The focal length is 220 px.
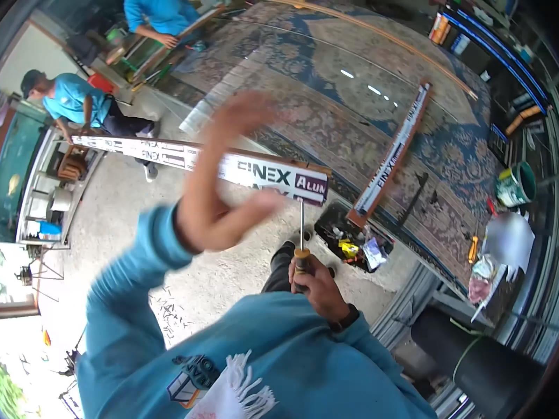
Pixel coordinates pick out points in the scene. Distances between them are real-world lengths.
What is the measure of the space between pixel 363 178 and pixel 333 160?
12.4 centimetres

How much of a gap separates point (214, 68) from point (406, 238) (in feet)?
3.74

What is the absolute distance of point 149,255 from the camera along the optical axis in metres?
0.20

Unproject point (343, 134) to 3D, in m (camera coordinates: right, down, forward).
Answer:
(0.245, -0.279, 0.752)

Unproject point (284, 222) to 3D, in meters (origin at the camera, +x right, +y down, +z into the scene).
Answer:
(0.037, 0.092, 1.475)

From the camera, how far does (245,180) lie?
0.36 m

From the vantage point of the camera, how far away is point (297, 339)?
332 mm

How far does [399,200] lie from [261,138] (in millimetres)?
560

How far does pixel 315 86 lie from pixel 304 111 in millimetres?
144

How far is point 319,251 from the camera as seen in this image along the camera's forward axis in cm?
140.8

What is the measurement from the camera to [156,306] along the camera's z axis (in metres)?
1.58

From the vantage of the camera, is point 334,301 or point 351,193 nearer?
point 334,301

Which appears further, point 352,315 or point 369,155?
point 369,155

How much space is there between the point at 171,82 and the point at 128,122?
83.8 cm

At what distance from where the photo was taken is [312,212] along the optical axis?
1.46 metres

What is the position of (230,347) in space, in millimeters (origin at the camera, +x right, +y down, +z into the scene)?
(-62, 183, 237)

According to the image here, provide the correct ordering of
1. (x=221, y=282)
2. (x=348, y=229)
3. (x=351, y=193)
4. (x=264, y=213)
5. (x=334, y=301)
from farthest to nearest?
(x=221, y=282), (x=348, y=229), (x=351, y=193), (x=334, y=301), (x=264, y=213)

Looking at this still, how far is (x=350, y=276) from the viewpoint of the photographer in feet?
4.62

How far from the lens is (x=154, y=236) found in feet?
0.65

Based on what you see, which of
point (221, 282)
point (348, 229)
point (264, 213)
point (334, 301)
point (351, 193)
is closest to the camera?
point (264, 213)

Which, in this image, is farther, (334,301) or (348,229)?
(348,229)

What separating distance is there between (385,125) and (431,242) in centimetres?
47.7

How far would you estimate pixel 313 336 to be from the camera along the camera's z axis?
0.36m
